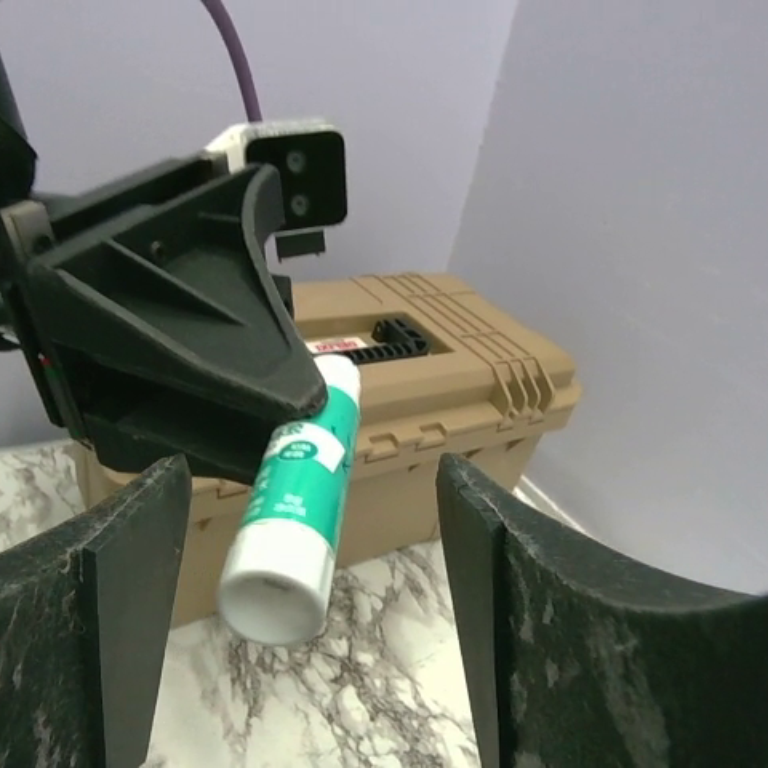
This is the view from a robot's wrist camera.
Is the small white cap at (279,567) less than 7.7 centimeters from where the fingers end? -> Yes.
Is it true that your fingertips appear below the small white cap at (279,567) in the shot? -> No.
